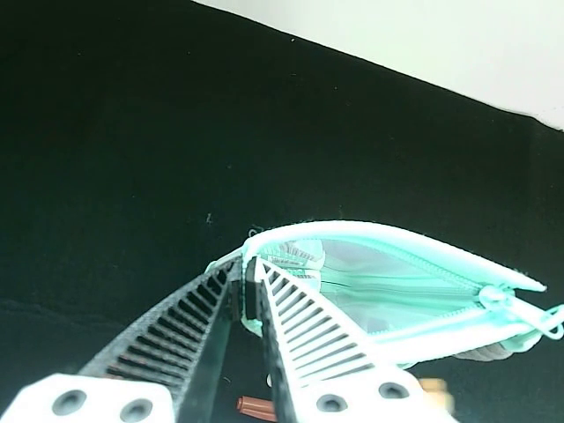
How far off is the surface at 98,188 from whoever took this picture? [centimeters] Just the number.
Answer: 27.0
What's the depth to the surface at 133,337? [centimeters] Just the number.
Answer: 8.6
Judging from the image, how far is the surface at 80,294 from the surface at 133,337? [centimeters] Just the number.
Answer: 19.7
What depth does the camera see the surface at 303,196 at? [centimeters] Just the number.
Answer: 30.1
